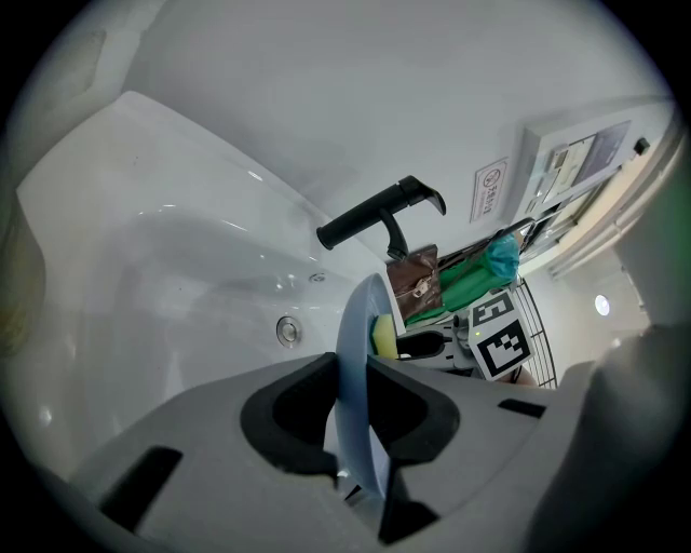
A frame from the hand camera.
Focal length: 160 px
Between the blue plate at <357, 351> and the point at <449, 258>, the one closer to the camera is the blue plate at <357, 351>.
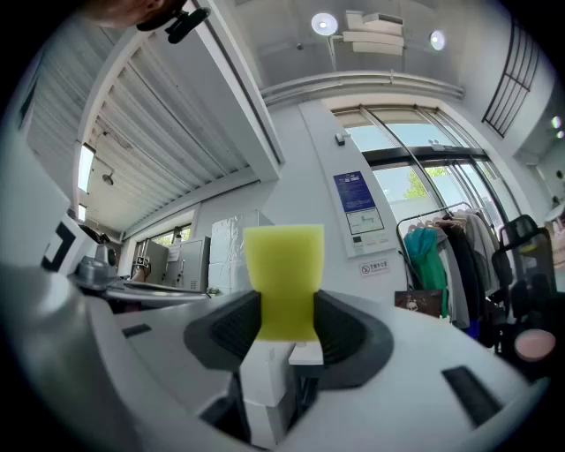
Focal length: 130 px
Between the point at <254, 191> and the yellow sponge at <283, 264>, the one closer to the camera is the yellow sponge at <283, 264>.
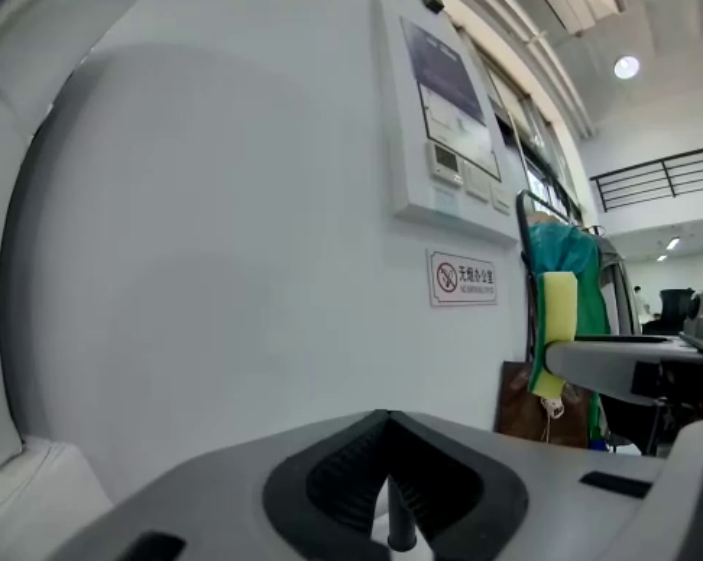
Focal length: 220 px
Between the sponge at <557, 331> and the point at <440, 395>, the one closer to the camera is the sponge at <557, 331>.
